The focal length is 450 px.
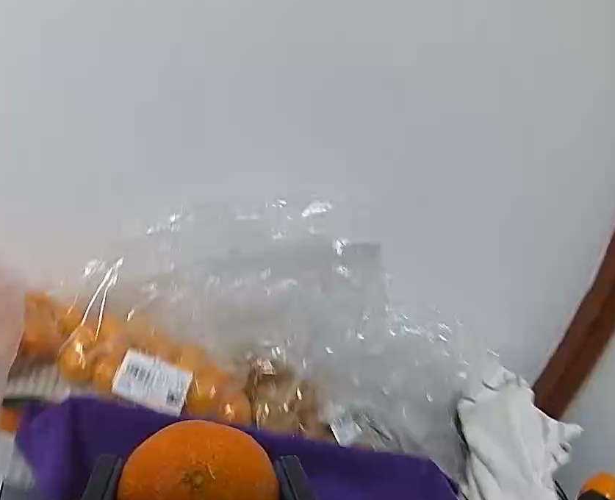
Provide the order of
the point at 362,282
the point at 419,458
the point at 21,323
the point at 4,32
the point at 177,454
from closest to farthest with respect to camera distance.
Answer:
the point at 177,454
the point at 21,323
the point at 4,32
the point at 419,458
the point at 362,282

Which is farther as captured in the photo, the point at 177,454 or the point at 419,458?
the point at 419,458

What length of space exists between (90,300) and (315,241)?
0.624 feet

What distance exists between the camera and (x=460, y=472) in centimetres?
45.0

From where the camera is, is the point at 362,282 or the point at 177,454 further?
the point at 362,282

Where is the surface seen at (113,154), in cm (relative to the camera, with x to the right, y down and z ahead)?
(-16.2, -8.9, 36.2)

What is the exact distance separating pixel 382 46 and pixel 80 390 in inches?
16.51

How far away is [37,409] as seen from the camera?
0.256 meters

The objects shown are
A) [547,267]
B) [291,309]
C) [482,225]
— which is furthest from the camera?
[547,267]

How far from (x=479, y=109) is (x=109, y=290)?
433 mm

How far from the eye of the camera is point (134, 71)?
0.346 m

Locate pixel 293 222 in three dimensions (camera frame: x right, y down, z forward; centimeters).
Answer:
(-1.1, -2.3, 37.4)

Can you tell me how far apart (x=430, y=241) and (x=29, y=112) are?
16.91 inches

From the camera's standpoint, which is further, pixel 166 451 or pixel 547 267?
pixel 547 267

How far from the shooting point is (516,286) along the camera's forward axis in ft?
1.940

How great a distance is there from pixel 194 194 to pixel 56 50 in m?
0.182

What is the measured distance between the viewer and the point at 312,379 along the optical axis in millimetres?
400

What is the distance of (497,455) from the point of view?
1.360 feet

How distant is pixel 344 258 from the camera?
1.512 ft

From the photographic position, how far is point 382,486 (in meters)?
0.347

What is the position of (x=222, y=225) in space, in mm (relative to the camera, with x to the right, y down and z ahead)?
(-71, -21, 376)

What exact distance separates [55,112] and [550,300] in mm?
684

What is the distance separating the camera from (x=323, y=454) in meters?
0.328
